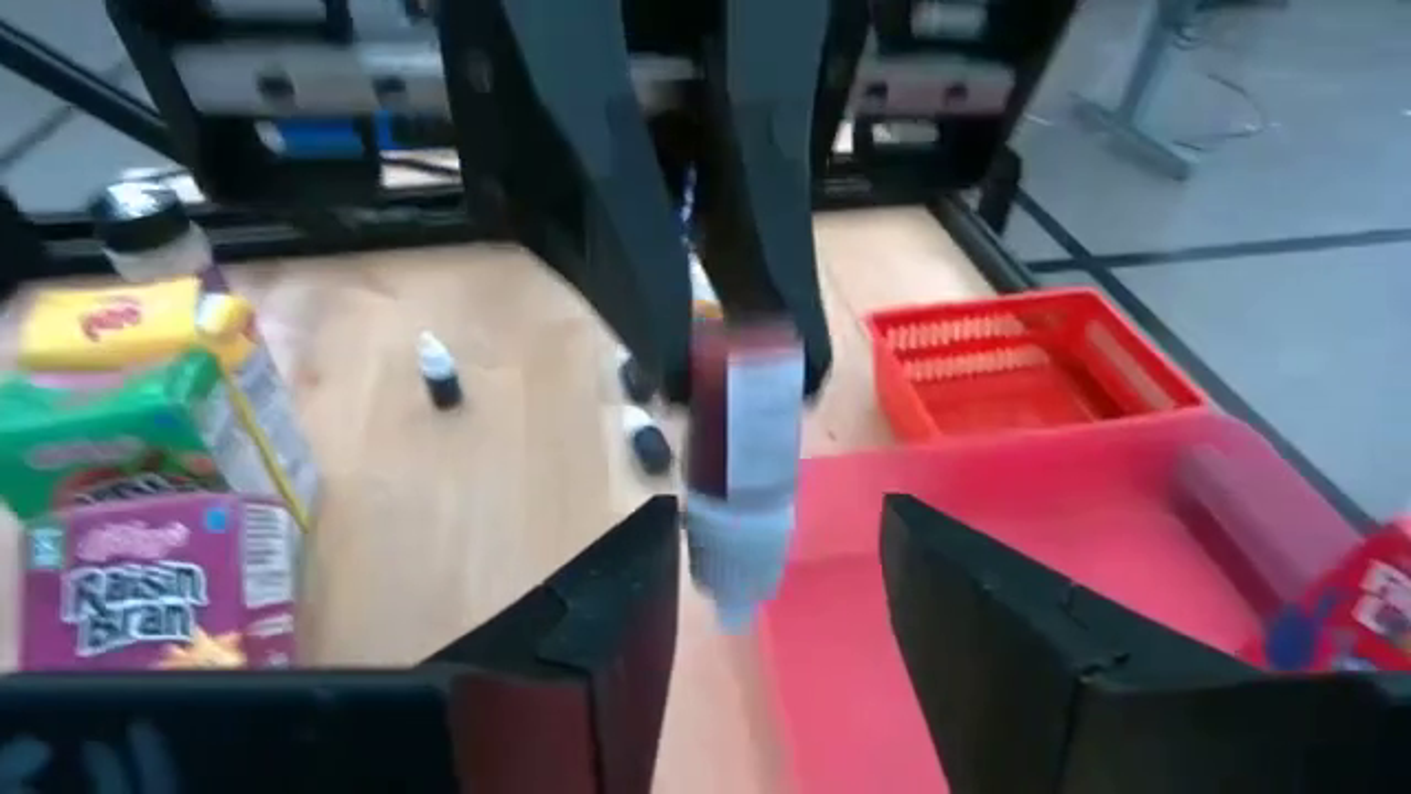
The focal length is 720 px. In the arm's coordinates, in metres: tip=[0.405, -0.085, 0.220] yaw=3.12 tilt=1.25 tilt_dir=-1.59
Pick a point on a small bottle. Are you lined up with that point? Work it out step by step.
Small bottle: pixel (155, 241)
Spot straight below the gripper: (777, 521)
Error right in the image ≈ -0.325 m
Error up in the image ≈ 0.291 m
Image right, in the arm's axes = (cos(yaw), sin(yaw)) = (cos(3.12), sin(3.12)) = (-1.000, 0.022)
Image up, in the arm's axes = (-sin(yaw), cos(yaw)) = (-0.022, -1.000)
Move = error right × image right + error up × image up = -0.325 × (-1.000, 0.022) + 0.291 × (-0.022, -1.000) = (0.319, -0.298) m
New position = tip + move = (0.405, -0.085) + (0.319, -0.298) = (0.724, -0.383) m
Distance to move = √(0.319² + (-0.298)²) = 0.437 m
Lined up (within 0.02 m)? 0.437 ≥ 0.02, so no
